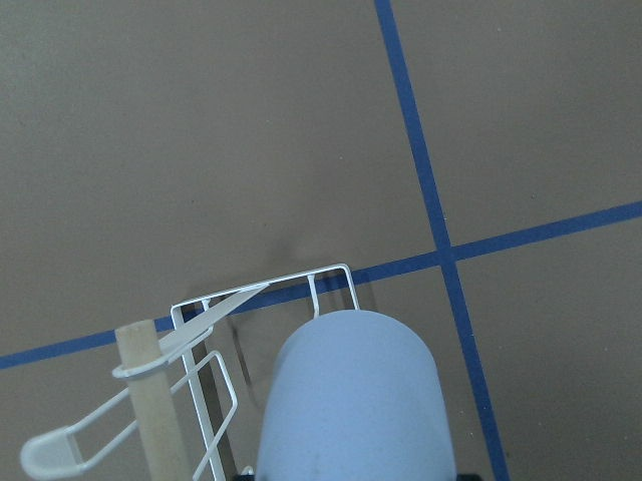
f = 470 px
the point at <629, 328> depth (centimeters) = 31
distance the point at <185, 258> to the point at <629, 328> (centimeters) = 31
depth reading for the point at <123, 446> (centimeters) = 37
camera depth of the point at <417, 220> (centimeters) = 32
